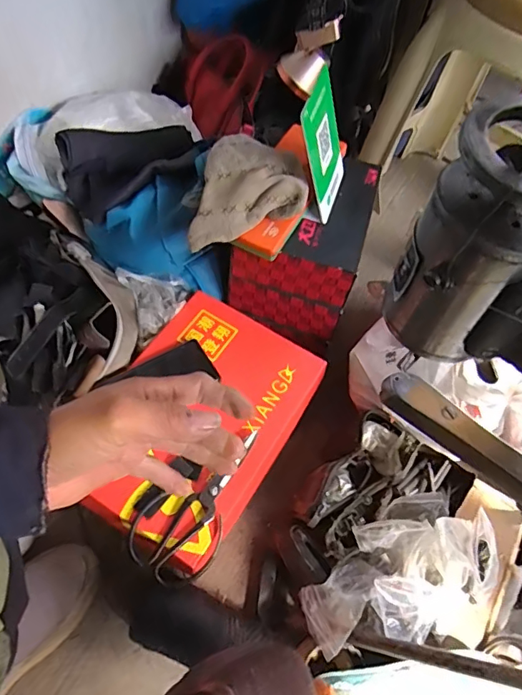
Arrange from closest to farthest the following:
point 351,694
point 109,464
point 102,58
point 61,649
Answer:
1. point 109,464
2. point 351,694
3. point 61,649
4. point 102,58

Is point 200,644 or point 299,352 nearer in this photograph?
point 200,644

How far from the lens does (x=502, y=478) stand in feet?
0.977

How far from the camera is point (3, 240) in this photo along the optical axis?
2.353 feet

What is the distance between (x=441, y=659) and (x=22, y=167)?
2.486 feet

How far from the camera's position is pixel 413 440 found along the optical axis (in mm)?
653

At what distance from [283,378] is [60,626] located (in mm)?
387

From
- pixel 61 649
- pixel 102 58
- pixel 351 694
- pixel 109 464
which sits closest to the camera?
pixel 109 464

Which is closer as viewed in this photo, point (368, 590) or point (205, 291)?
point (368, 590)

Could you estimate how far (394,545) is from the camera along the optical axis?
0.581 meters

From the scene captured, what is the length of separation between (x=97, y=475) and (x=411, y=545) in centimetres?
38.9

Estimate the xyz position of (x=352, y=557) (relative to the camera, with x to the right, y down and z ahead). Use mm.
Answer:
(106, 243, 582)

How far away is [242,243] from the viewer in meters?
0.611

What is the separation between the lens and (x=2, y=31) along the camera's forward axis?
2.051 feet

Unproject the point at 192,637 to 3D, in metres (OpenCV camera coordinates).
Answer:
(-0.077, 0.323, 0.558)

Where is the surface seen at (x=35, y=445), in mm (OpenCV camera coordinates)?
(-123, 54, 275)

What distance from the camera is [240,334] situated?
691mm

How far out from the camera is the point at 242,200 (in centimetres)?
60.1

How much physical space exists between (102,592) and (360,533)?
1.062ft

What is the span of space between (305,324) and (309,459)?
7.61 inches

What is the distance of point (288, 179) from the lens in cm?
61.0

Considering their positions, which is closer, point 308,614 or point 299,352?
point 308,614

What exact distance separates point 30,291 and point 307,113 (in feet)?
1.377
